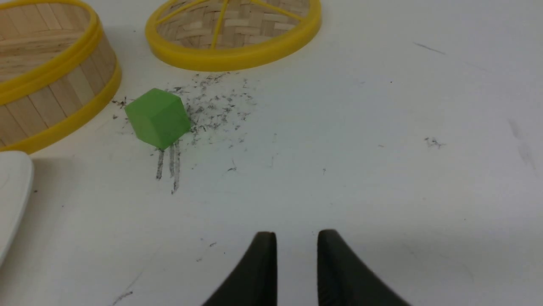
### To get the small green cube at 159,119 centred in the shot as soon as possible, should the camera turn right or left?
left

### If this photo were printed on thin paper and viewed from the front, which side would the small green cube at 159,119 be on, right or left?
left

